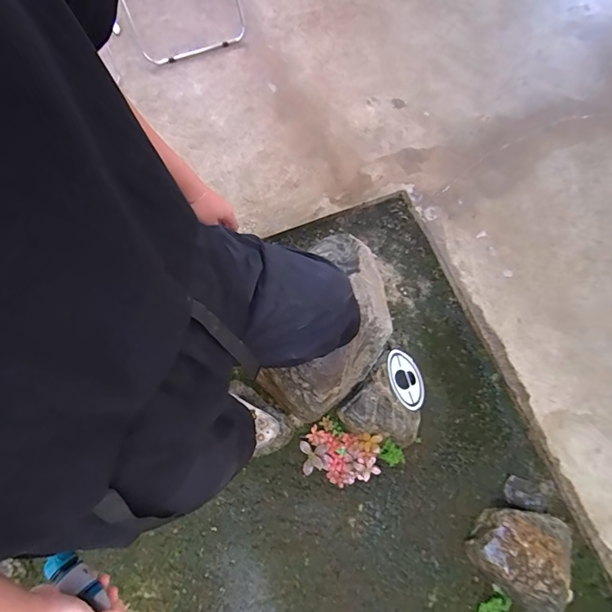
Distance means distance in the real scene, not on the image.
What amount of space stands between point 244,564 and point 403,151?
1.37 m

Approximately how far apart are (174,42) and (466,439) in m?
1.76

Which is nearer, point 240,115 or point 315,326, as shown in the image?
point 315,326

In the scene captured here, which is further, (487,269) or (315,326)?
(487,269)

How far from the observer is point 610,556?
3.547 feet

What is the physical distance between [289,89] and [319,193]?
1.496 feet

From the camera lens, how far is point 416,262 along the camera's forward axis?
140.0 centimetres

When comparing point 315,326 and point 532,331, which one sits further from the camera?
point 532,331

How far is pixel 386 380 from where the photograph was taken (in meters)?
1.19

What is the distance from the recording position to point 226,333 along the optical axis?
425mm

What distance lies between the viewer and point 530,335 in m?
1.27

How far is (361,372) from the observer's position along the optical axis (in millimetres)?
1148

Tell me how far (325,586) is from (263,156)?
4.325 ft

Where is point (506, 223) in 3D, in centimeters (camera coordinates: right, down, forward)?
(66.6, -27.7, 138.4)

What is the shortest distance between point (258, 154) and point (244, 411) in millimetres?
902

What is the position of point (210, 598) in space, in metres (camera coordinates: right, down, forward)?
(-0.238, 0.731, 1.026)

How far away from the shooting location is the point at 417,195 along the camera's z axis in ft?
4.65

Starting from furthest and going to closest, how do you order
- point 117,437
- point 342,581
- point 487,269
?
1. point 487,269
2. point 342,581
3. point 117,437

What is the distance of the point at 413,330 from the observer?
132.5cm

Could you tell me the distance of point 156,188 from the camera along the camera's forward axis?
268mm

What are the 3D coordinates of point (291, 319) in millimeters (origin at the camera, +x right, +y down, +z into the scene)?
(-22, 20, 610)

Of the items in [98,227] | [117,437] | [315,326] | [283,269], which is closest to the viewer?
[98,227]

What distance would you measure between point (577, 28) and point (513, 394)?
4.899ft
